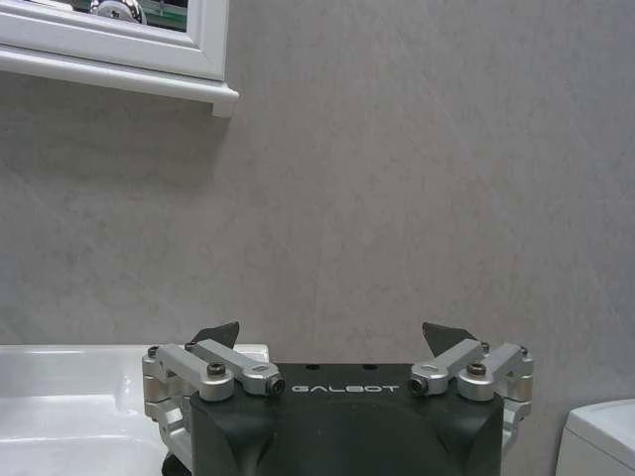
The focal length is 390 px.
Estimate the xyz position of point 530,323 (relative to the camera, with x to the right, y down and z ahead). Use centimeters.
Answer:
(46.2, 17.3, 79.5)

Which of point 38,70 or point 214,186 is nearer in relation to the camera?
point 38,70

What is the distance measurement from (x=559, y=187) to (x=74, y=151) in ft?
2.803

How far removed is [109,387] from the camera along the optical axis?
56.4cm

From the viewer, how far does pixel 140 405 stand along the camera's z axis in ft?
1.753

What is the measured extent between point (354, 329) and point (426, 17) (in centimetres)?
54.4

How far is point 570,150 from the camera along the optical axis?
746 millimetres

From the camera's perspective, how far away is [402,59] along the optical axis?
0.630 m

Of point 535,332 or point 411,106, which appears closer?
point 411,106

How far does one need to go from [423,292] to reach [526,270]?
238 mm

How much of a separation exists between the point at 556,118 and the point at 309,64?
49.3cm

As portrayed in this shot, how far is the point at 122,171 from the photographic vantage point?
55.0cm

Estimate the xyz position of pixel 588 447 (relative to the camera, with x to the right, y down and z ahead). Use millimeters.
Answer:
(590, 437, 799)

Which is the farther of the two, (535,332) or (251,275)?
(535,332)

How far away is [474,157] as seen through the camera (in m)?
0.693

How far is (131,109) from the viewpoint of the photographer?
1.779 feet

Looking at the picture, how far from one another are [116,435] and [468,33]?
2.678 ft

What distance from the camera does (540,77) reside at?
70.2cm

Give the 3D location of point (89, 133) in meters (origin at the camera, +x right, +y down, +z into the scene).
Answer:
(-0.308, -0.151, 0.533)

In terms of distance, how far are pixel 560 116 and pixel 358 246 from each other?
0.474 meters

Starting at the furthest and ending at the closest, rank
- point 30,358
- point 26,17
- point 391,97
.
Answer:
1. point 391,97
2. point 30,358
3. point 26,17

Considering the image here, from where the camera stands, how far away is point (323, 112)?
0.612 metres

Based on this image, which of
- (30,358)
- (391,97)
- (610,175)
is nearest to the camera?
(30,358)
